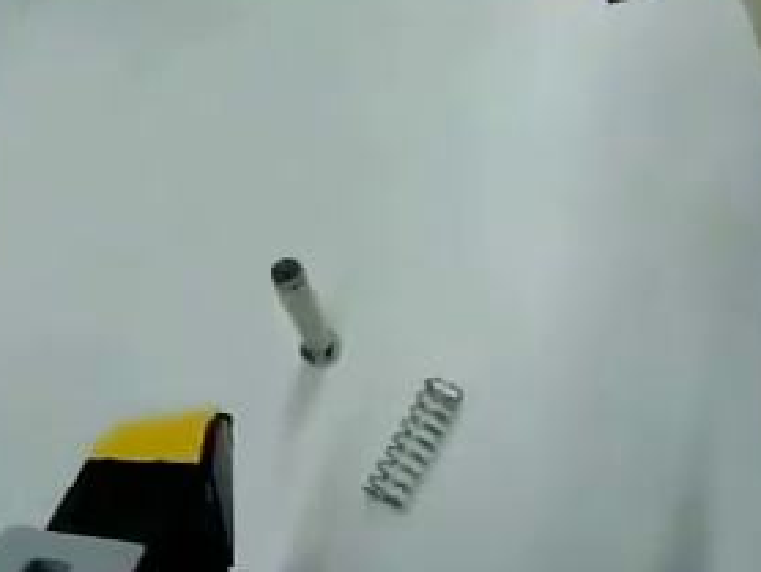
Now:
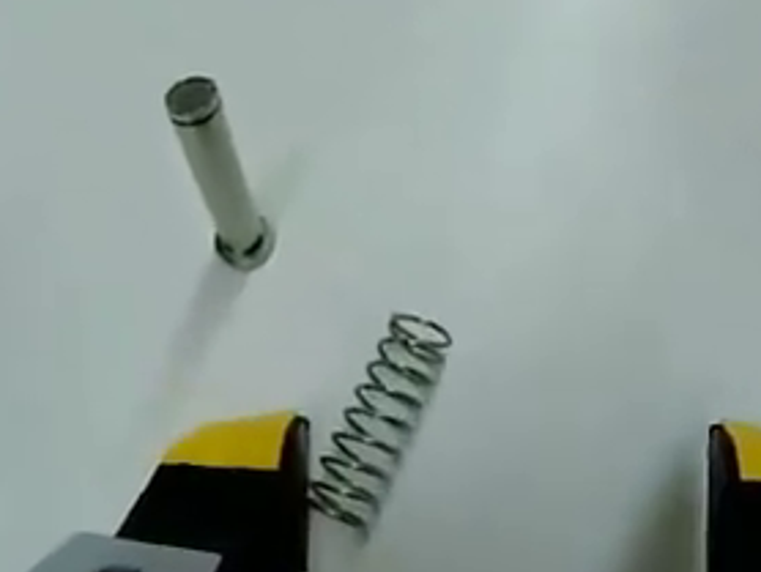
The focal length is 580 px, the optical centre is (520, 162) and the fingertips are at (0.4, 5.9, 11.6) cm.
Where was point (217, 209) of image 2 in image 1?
[302, 326]
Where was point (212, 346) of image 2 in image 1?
[307, 427]
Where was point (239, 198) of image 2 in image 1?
[317, 319]
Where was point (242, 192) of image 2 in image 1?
[318, 315]
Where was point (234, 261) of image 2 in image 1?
[314, 361]
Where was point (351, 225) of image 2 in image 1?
[390, 327]
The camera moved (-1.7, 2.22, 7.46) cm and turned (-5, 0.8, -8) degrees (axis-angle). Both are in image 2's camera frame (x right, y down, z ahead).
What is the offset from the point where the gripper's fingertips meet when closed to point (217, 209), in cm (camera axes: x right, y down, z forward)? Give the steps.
Same point in image 1: (302, 326)
Lens distortion: noticeable, but triangulation still works here
With the camera's turn undone = (302, 326) rotated by (5, -0.8, 8) degrees = (280, 242)
Shift in x = 280 − 217 = 63 px
Pixels from centre = 280 − 520 = -240 px
Depth = (focal length × move right − pixels from centre × move ahead) / shift = (580 × (-1.7) − (-240) × 7.46) / 63 = (-986 − (-1790.4)) / 63 = 804.4 / 63 = 12.8 cm
Right of the camera ≈ -7.4 cm
Down from the camera ≈ 1.1 cm
Offset = (right, down, depth) − fingertips = (-7.4, 1.1, 12.8) − (0.4, 5.9, 11.6) = (-7.8, -4.8, 1.2) cm
Between the fingers? no
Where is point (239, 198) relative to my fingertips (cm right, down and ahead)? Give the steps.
Same point in image 1: (317, 319)
Lens distortion: noticeable, but triangulation still works here
With the camera's turn undone = (317, 319) rotated by (5, -0.8, 8) degrees = (295, 237)
Shift in x = 295 − 239 = 56 px
Pixels from centre = 295 − 520 = -225 px
Depth = (focal length × move right − pixels from centre × move ahead) / shift = (580 × (-1.7) − (-225) × 7.46) / 56 = (-986 − (-1678.5)) / 56 = 692.5 / 56 = 12.4 cm
Right of the camera ≈ -6.6 cm
Down from the camera ≈ 0.8 cm
Offset = (right, down, depth) − fingertips = (-6.6, 0.8, 12.4) − (0.4, 5.9, 11.6) = (-7.0, -5.1, 0.8) cm
Between the fingers? no
